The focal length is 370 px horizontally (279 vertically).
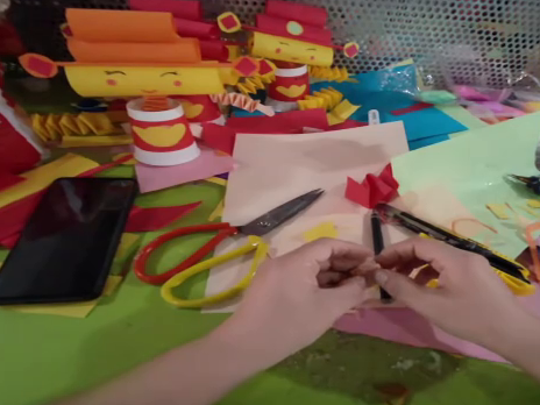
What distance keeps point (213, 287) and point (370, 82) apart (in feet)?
1.489

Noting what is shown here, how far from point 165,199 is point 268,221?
0.118 metres

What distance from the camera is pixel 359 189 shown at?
37.4cm

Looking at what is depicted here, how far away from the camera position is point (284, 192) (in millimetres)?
399

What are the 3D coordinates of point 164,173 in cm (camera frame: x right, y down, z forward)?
(-11.3, -4.2, 43.4)

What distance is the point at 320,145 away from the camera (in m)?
0.447

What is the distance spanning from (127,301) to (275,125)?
331 mm

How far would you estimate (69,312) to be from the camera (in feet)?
0.989

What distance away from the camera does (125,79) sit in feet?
1.241

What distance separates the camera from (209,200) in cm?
39.8

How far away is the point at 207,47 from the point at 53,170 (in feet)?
0.765

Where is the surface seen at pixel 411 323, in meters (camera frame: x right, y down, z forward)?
(0.112, 0.126, 0.271)

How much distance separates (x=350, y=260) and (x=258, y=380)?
123mm

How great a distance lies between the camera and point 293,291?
8.58 inches

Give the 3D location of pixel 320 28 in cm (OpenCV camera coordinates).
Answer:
(6.8, -29.4, 47.0)

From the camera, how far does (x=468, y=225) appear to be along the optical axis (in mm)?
332

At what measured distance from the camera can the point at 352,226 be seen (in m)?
0.351
